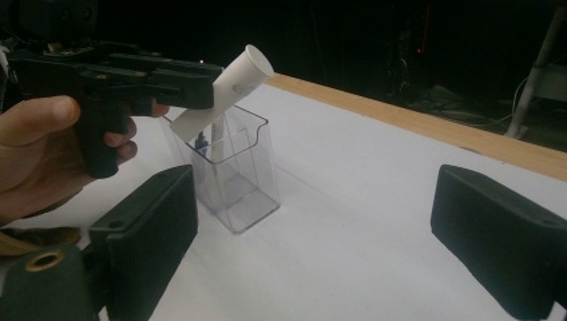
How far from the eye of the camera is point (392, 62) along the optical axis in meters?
1.80

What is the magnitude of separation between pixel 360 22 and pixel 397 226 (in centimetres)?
155.4

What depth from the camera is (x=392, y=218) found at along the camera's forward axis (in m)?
0.28

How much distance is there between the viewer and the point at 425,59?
2.04 m

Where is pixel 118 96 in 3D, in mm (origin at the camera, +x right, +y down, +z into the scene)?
(-110, -42, 192)

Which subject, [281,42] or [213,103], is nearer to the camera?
[213,103]

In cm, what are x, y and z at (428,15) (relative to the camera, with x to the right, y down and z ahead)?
(95.0, -94.8, 188.7)

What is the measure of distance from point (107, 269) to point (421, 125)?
484 mm

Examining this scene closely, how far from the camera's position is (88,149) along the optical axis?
245 millimetres

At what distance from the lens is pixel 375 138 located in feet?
1.34

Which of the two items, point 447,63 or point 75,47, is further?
point 447,63

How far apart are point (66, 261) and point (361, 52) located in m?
1.78

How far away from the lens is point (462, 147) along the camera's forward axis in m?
0.40

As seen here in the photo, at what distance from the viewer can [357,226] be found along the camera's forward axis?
11.00 inches

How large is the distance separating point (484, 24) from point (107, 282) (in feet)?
6.69

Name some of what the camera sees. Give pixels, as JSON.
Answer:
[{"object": "clear plastic box", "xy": [241, 181]}]

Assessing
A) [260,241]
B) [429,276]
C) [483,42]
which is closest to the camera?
[429,276]

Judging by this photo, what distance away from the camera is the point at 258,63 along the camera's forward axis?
19.1 cm
